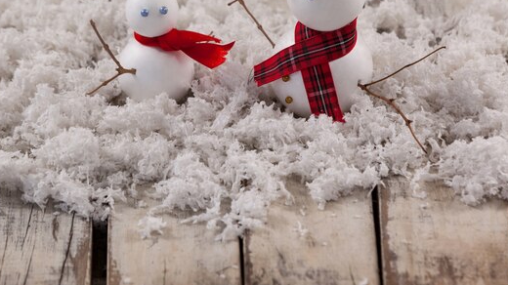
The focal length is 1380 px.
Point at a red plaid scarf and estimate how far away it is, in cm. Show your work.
Pixel: (312, 64)
Opposite edges: (258, 85), (356, 27)
Apparent span = sqrt((356 - 258)^2 + (85 - 27)^2) = 114 px
Physical span: about 7.3 cm
Depth = focal length * physical span / apparent span = 1380 * 7.3 / 114 = 88.4 cm
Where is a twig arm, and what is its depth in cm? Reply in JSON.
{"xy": [242, 1], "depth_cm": 90.5}
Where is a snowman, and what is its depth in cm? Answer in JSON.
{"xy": [320, 39], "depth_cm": 87.6}
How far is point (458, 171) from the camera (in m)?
0.872
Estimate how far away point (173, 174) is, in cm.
87.7
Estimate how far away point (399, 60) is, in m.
0.933
